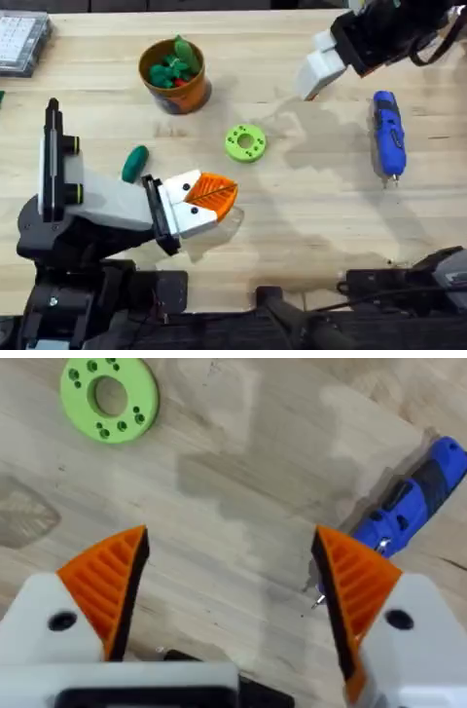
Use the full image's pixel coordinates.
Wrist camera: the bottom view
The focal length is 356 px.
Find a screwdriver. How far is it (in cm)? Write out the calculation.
Location: (413, 503)
Edge pixels: (396, 482), (432, 515)
Size in the image = √((432 − 396)² + (515 − 482)²) = 49 px
Physical size ≈ 4.9 cm
Depth = focal length × physical size ÷ size in the image = 356 × 4.9 ÷ 49 = 35.6 cm
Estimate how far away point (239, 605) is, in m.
0.45
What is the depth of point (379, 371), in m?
0.34
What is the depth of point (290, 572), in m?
0.43
